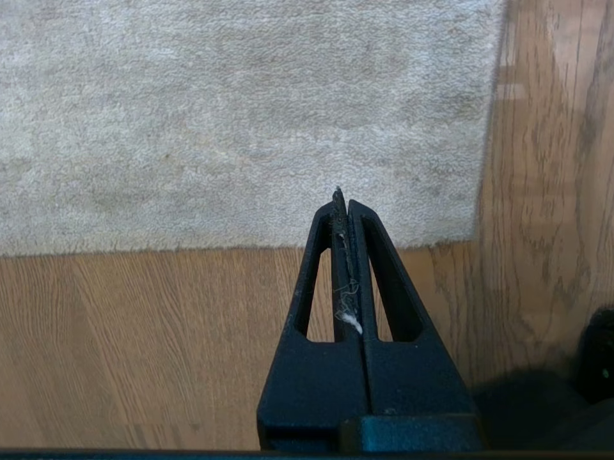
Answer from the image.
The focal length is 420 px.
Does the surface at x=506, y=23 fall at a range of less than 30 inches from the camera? yes
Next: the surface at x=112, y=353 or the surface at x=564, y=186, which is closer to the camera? the surface at x=564, y=186
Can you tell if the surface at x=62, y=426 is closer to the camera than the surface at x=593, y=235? no
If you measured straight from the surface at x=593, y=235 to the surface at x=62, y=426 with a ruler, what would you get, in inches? roughly 30.4 inches
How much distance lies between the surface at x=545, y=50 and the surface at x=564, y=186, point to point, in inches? roughly 5.7 inches
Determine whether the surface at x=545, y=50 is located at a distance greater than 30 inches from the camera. no
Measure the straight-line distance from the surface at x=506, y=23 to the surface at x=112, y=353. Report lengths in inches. roughly 24.0 inches
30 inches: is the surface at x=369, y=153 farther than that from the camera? no
